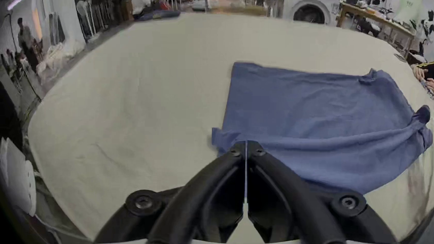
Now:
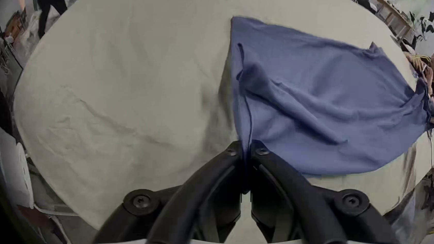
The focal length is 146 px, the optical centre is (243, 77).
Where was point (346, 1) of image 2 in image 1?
[345, 32]
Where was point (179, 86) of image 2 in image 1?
[183, 139]
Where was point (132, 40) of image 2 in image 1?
[142, 97]
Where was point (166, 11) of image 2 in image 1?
[172, 69]
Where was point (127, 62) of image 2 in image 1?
[138, 116]
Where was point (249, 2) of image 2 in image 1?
[247, 55]
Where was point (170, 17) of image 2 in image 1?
[176, 75]
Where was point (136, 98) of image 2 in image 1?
[146, 148]
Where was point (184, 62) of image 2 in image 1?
[187, 118]
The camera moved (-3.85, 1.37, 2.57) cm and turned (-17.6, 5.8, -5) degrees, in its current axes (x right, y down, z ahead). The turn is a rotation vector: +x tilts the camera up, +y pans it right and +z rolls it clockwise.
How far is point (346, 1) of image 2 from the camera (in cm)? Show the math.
Match in image 1: (345, 32)
Lens distortion: too large to triangulate
Estimated depth ≈ 75.6 cm
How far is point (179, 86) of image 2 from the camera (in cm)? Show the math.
Match in image 1: (183, 139)
Lens distortion: too large to triangulate
Estimated depth ≈ 21.3 cm
